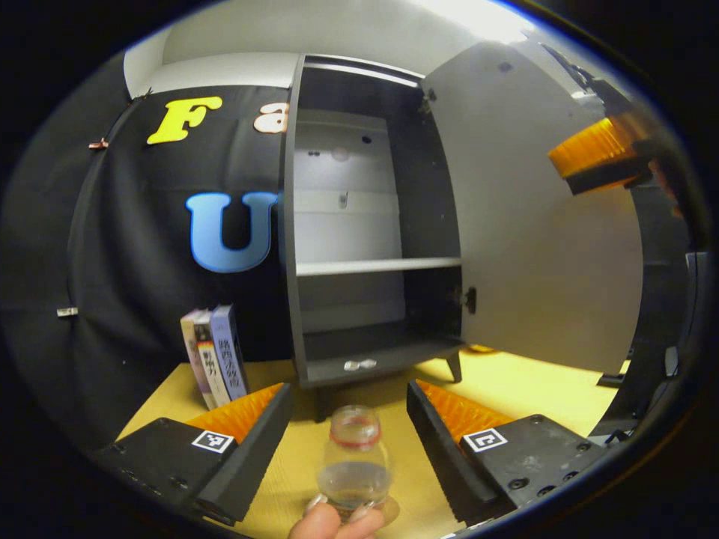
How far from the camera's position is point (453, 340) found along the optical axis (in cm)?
49.4

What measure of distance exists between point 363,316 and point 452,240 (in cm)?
34.0

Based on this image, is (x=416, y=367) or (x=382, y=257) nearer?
(x=416, y=367)

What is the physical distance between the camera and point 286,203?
0.334 m

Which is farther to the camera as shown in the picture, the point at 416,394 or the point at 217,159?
the point at 217,159

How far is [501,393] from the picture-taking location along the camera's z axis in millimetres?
410

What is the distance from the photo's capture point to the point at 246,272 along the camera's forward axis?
2.327ft

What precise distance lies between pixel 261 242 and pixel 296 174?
0.274 meters

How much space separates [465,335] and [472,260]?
0.185 metres

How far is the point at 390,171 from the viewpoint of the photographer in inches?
29.27

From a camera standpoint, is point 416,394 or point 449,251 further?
point 449,251

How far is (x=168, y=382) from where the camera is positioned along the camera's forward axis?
1.471ft

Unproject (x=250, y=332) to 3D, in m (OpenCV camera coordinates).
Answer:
(-0.358, 0.238, 0.708)

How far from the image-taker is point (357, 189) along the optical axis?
2.290 feet

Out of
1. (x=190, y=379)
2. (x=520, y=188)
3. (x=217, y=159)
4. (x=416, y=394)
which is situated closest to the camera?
(x=416, y=394)

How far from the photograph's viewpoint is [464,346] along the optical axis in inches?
18.08

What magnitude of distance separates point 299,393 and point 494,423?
53.9 cm

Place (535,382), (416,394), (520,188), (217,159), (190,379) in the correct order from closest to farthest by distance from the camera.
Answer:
(416,394)
(520,188)
(535,382)
(190,379)
(217,159)

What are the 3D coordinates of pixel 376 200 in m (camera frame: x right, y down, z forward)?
(0.054, -0.243, 0.712)

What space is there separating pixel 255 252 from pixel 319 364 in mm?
478

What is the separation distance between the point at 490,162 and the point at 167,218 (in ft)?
3.029

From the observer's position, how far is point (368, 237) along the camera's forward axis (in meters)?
0.704

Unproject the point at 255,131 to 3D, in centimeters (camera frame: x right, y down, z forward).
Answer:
(-39.7, -61.5, 72.3)
